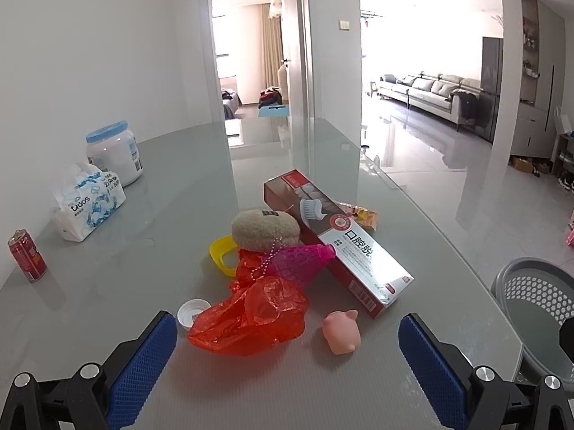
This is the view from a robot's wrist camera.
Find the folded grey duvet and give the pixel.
not in frame
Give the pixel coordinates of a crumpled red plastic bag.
x=249, y=322
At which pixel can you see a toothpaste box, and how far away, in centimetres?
x=337, y=241, 29.8cm
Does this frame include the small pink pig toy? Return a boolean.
true
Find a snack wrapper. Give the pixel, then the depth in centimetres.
x=363, y=216, 41.4cm
